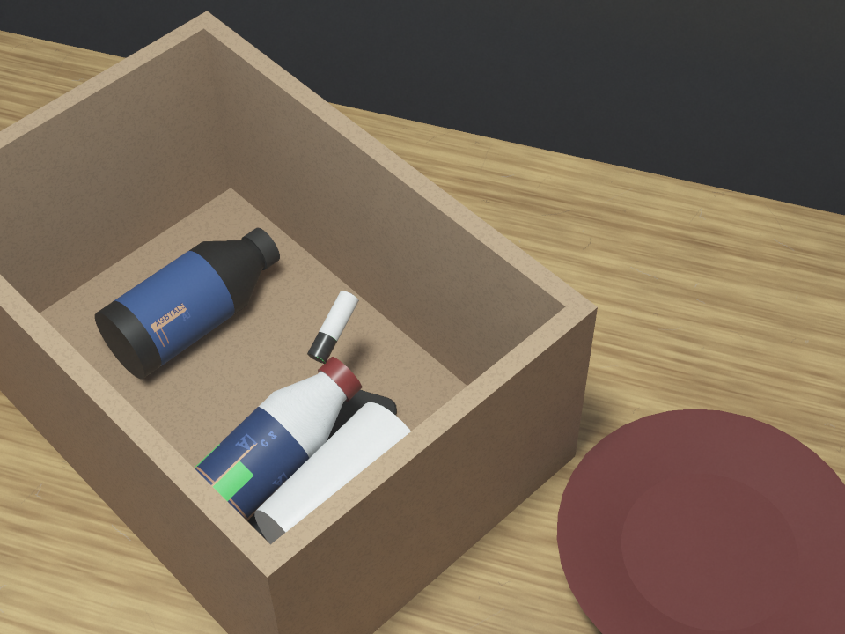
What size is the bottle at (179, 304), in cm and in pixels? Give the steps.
True size ≈ 14.4 cm
Edges: (112, 350), (273, 240)
Apparent size = √((273 − 112)² + (350 − 240)²) = 195 px
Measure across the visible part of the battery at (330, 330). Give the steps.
True size ≈ 5.1 cm
Edges: (315, 359), (351, 293)
Apparent size = √((351 − 315)² + (359 − 293)²) = 75 px
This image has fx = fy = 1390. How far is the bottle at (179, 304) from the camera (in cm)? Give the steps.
Depth = focal length × true size ÷ apparent size = 1390 × 14.4 ÷ 195 = 102.6 cm
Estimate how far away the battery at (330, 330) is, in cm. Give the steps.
Depth = focal length × true size ÷ apparent size = 1390 × 5.1 ÷ 75 = 94.5 cm
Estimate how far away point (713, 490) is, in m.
0.952
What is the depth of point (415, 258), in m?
0.954
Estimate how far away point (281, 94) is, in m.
0.965
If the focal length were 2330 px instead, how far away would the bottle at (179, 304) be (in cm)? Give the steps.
Depth = focal length × true size ÷ apparent size = 2330 × 14.4 ÷ 195 = 172.1 cm
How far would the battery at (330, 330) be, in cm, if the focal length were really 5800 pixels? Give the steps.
Depth = focal length × true size ÷ apparent size = 5800 × 5.1 ÷ 75 = 394.4 cm
